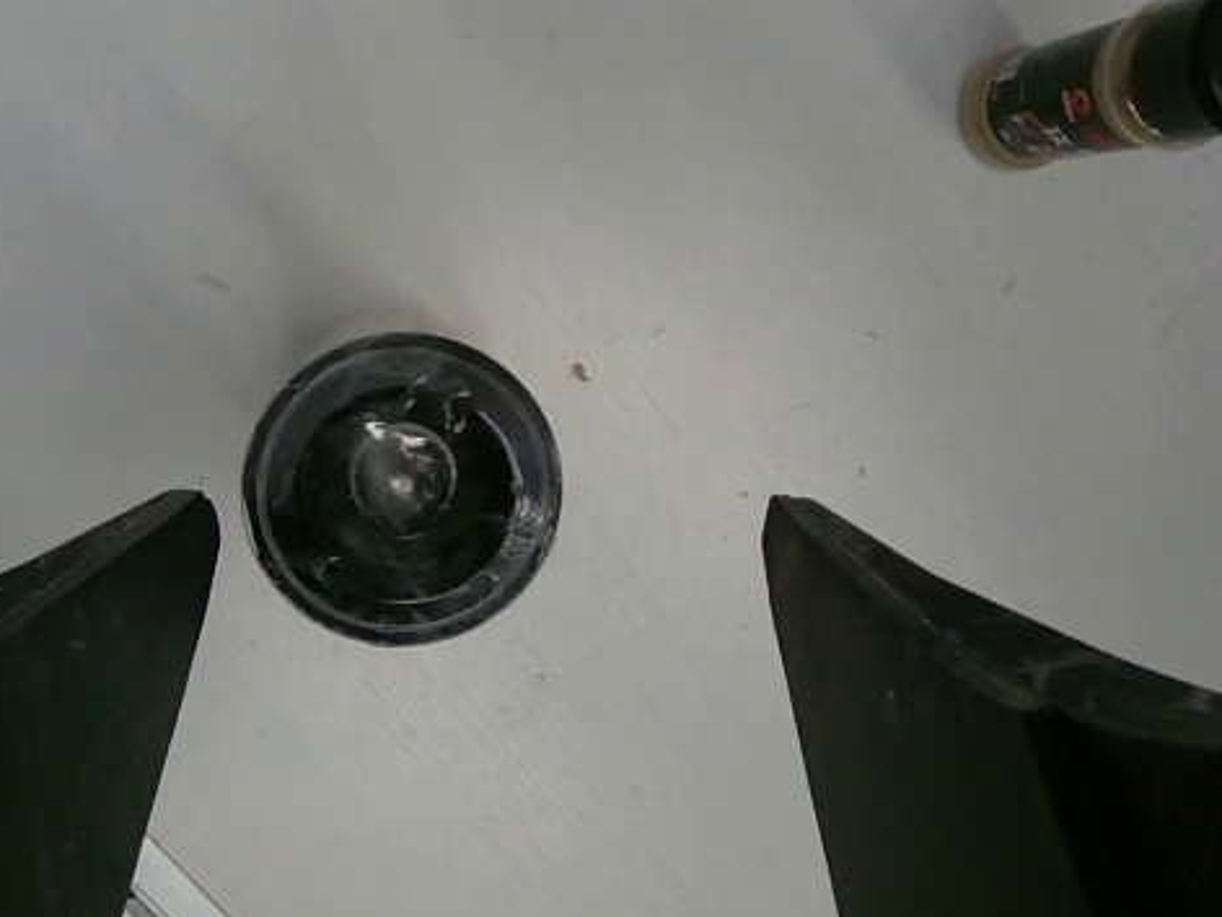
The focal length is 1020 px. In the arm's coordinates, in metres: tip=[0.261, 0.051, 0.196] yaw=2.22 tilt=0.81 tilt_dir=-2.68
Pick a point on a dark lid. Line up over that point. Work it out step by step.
Dark lid: pixel (405, 488)
Spot straight below the gripper: (447, 464)
Gap right in the picture: about -0.007 m
Gap up in the picture: about -0.005 m
Picture right, in the arm's axes = (cos(yaw), sin(yaw)) = (cos(2.22), sin(2.22)) = (-0.605, 0.797)
Picture up, in the arm's axes = (-sin(yaw), cos(yaw)) = (-0.797, -0.605)
Move = gap right * picture right + gap up * picture up = -0.007 * (-0.605, 0.797) + (-0.005) * (-0.797, -0.605) = (0.008, -0.003) m
New position = tip + move = (0.261, 0.051) + (0.008, -0.003) = (0.269, 0.048) m
Length of the move = sqrt(0.008^2 + (-0.003)^2) = 0.009 m
Lined up already (within 0.02 m)? 0.009 < 0.02, so yes
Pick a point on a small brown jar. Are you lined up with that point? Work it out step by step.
Small brown jar: pixel (1150, 66)
Spot straight below the gripper: (447, 464)
Gap right in the picture: about 0.183 m
Gap up in the picture: about 0.092 m
Picture right, in the arm's axes = (cos(yaw), sin(yaw)) = (cos(2.22), sin(2.22)) = (-0.605, 0.797)
Picture up, in the arm's axes = (-sin(yaw), cos(yaw)) = (-0.797, -0.605)
Move = gap right * picture right + gap up * picture up = 0.183 * (-0.605, 0.797) + 0.092 * (-0.797, -0.605) = (-0.184, 0.090) m
New position = tip + move = (0.261, 0.051) + (-0.184, 0.090) = (0.077, 0.141) m
Length of the move = sqrt((-0.184)^2 + 0.090^2) = 0.205 m
Lined up (within 0.02 m)? 0.205 >= 0.02, so no
